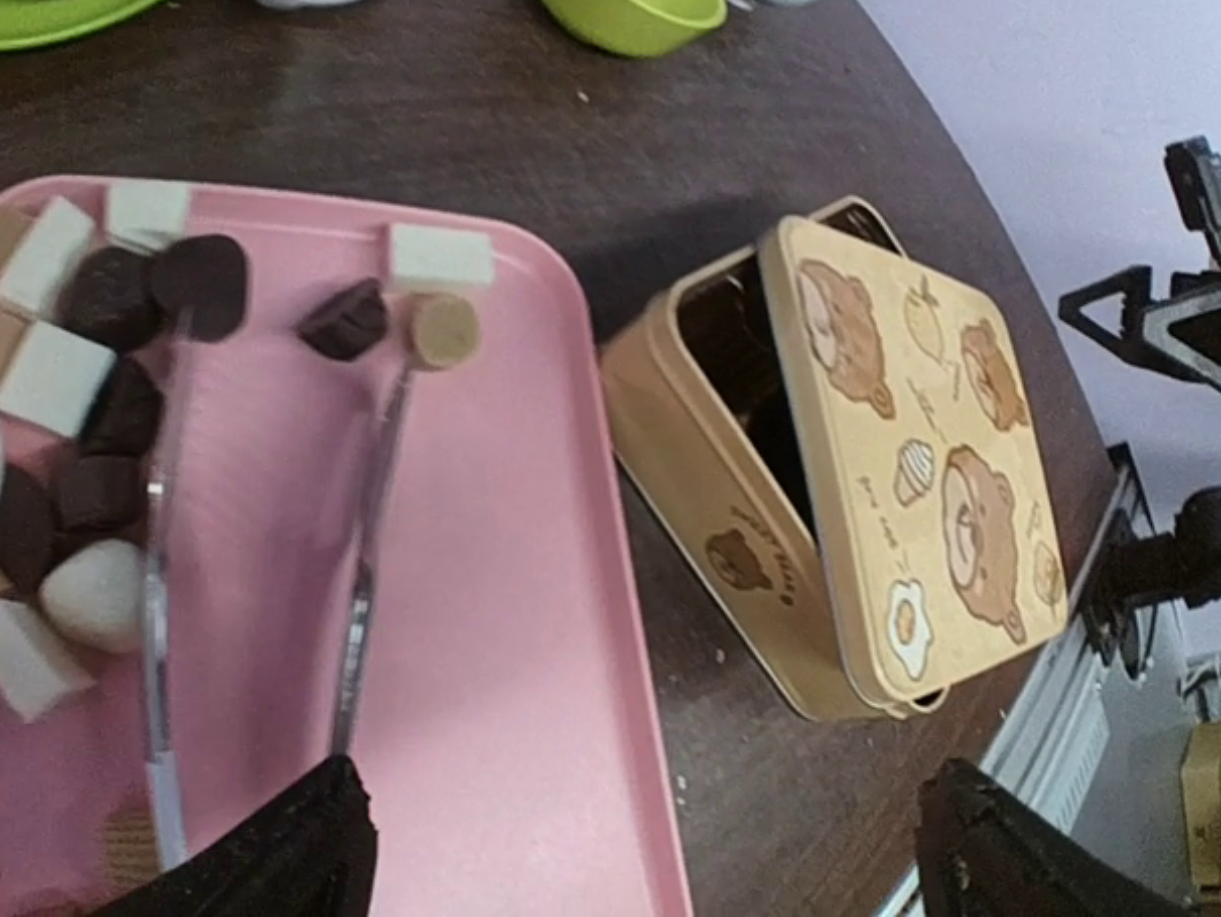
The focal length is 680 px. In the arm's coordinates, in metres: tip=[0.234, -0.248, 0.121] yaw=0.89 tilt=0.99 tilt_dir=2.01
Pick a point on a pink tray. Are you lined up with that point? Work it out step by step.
Pink tray: at (508, 750)
Going straight down, the gripper lands at: (438, 764)
Gap right in the picture ≈ 0.022 m
Gap up in the picture ≈ 0.006 m
Picture right, in the arm's axes = (cos(yaw), sin(yaw)) = (cos(0.89), sin(0.89)) = (0.629, 0.777)
Picture up, in the arm's axes = (-sin(yaw), cos(yaw)) = (-0.777, 0.629)
Move = gap right * picture right + gap up * picture up = 0.022 * (0.629, 0.777) + 0.006 * (-0.777, 0.629) = (0.009, 0.021) m
Target = tip + move = (0.234, -0.248) + (0.009, 0.021) = (0.243, -0.227) m
Distance to move = sqrt(0.009^2 + 0.021^2) = 0.023 m
Lined up (within 0.02 m)? 0.023 >= 0.02, so no
